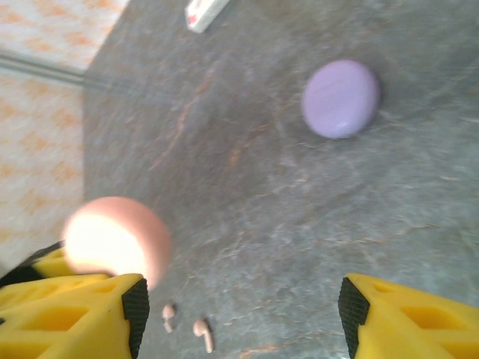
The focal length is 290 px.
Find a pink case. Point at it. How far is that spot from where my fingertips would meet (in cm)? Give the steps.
Where the fingertips would meet: at (243, 287), depth ≈ 9.3 cm
Pink case: at (116, 241), depth ≈ 12.3 cm
Ahead = object depth - fingertip depth = 12.3 - 9.3 = 3.0 cm
Right of the fingertips ≈ -5.4 cm
Down from the fingertips ≈ -0.8 cm
Distance = √(ahead² + right² + down²) = √(3.0² + (-5.4)² + (-0.8)²) = 6.2 cm
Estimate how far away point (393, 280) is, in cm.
17.1
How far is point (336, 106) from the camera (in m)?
0.18
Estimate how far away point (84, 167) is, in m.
0.69
